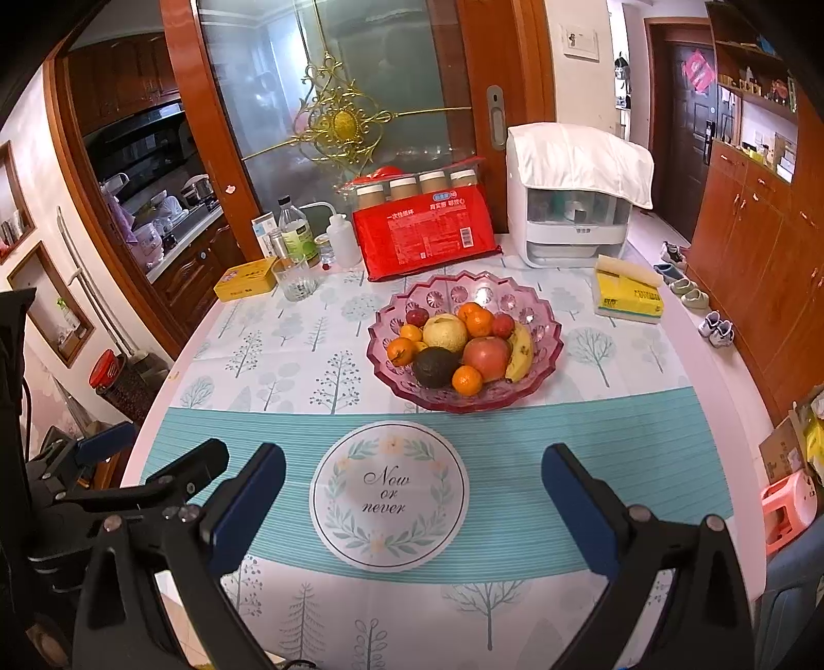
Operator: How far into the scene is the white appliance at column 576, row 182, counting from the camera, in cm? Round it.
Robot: Roughly 44 cm from the viewpoint.
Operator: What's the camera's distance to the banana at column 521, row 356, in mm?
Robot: About 400 mm.
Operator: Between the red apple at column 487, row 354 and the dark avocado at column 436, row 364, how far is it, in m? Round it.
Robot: Looks like 0.07 m.
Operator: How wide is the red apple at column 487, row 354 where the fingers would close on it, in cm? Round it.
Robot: 6 cm
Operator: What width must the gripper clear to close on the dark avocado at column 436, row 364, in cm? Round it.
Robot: 5 cm or so.
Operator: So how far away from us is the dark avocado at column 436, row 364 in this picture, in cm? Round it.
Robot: I'd estimate 40 cm.
